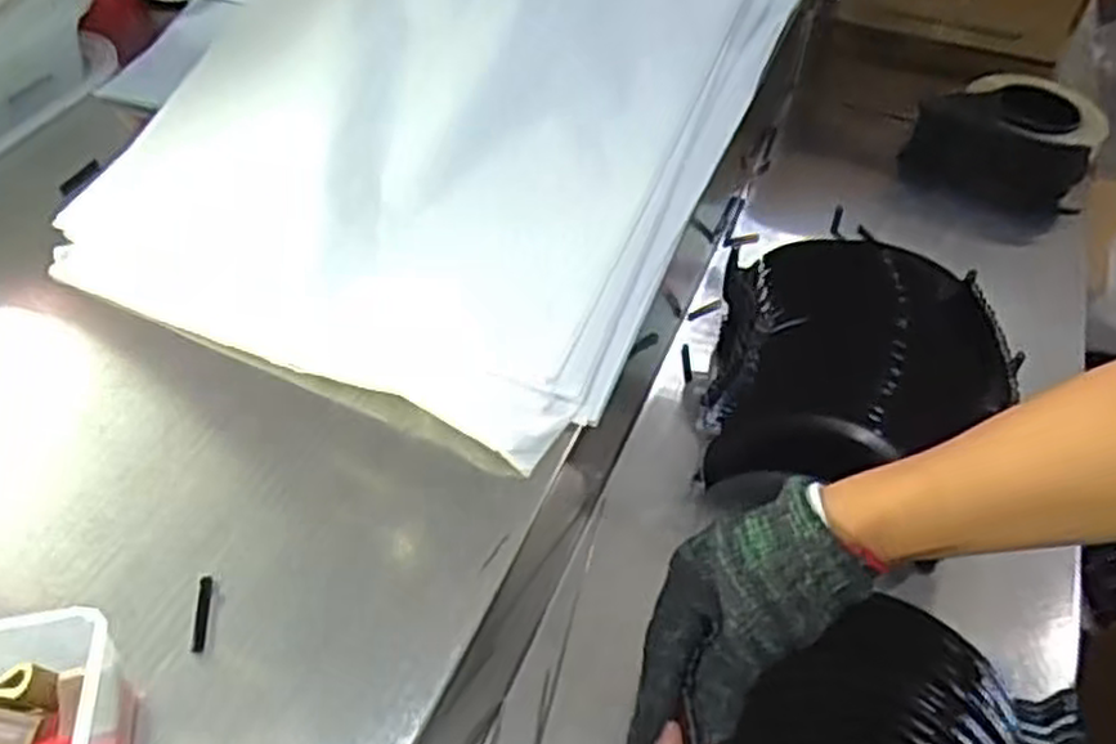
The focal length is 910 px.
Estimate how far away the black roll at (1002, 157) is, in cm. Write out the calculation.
Endpoints: (917, 111), (1092, 169)
Physical size ≈ 17.6 cm
Apparent size = √((1092 − 917)² + (169 − 111)²) = 184 px
Depth = focal length × physical size / apparent size = 910 × 17.6 / 184 = 87.0 cm
